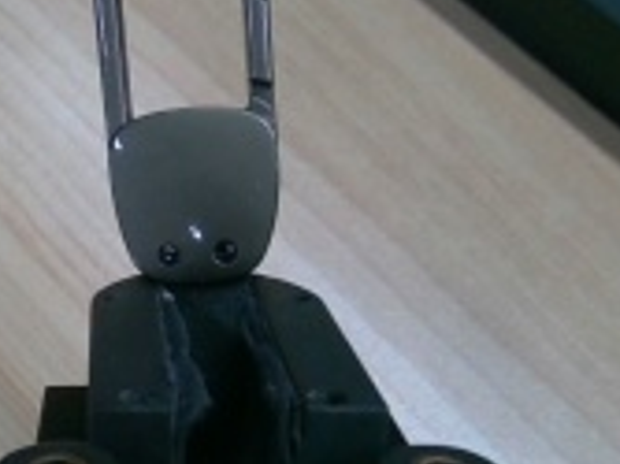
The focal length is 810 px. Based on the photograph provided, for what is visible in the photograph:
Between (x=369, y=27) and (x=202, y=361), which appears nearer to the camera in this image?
(x=202, y=361)

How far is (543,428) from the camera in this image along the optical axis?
0.21 meters

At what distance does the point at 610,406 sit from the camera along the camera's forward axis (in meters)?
0.22

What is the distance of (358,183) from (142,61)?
72 mm

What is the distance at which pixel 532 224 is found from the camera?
0.23 m

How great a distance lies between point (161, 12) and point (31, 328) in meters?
0.10

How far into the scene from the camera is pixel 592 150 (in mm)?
245

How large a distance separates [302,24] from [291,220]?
0.209 feet

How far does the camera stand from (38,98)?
22.9 centimetres

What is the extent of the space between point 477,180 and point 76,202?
0.11m

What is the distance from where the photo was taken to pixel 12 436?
0.627 feet

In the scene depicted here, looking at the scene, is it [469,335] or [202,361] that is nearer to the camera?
[202,361]

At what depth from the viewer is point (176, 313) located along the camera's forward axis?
0.10m

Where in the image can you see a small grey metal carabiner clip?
[191,113]

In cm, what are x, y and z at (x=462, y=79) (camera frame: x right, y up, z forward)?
(4.1, 4.3, 24.9)

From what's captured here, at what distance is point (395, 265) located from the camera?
0.22m

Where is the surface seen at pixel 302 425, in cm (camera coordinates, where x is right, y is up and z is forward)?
(-0.1, -1.8, 7.7)

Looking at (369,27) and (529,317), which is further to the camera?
(369,27)
